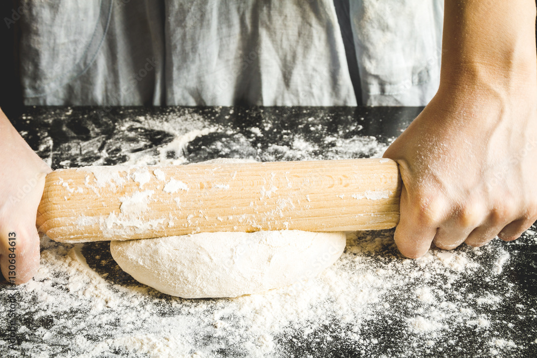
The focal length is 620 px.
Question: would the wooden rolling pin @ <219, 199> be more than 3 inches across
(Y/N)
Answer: N

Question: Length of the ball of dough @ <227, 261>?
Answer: 6 inches

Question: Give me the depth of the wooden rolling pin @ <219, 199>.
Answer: 16 inches

